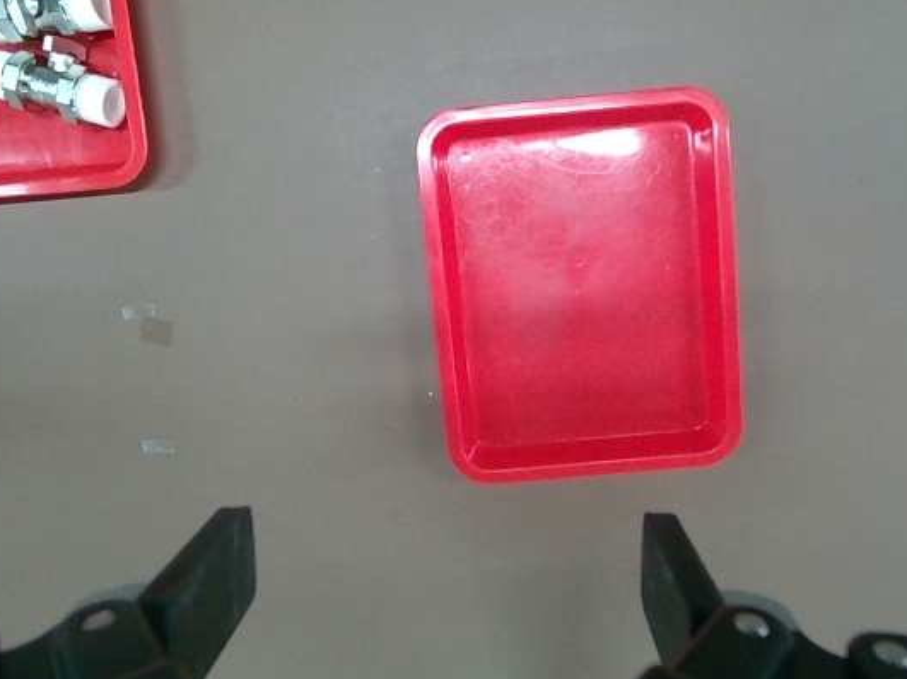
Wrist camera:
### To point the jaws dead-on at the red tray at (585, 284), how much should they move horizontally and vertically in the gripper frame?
Right 9.4 cm and up 1.1 cm.

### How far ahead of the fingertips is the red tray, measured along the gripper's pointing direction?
43.8 cm.

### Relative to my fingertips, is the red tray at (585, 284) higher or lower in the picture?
Higher.

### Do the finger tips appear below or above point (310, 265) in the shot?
Below.

